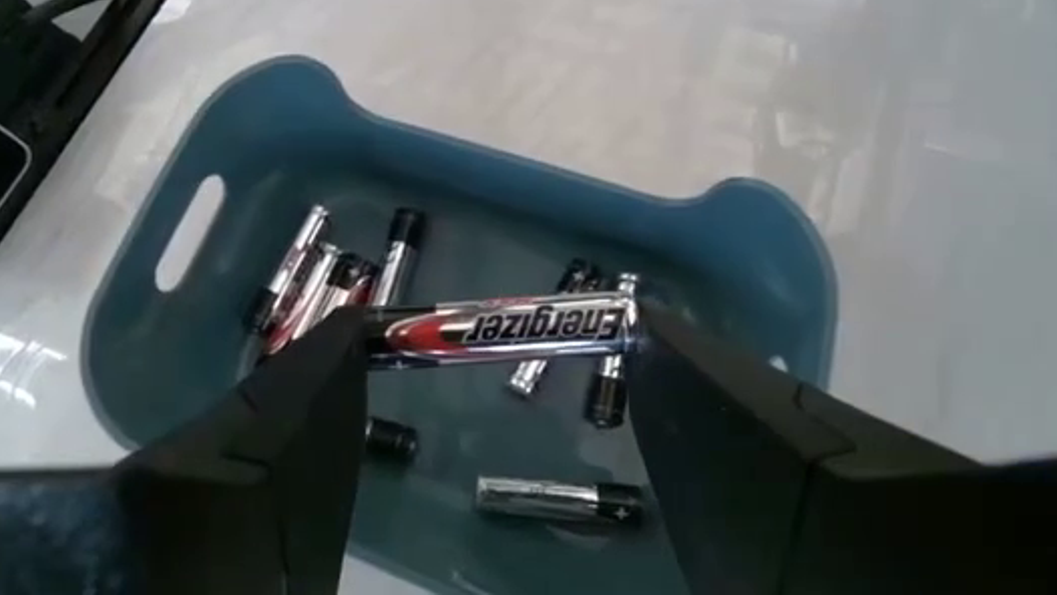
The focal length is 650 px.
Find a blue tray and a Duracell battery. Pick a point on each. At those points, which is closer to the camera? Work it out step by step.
Blue tray: pixel (300, 151), depth ≈ 20.1 cm
Duracell battery: pixel (603, 503), depth ≈ 17.0 cm
Depths: 17.0 < 20.1
Closer: Duracell battery
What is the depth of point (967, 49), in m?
0.221
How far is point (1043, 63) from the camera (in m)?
0.216
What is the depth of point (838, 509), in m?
0.055
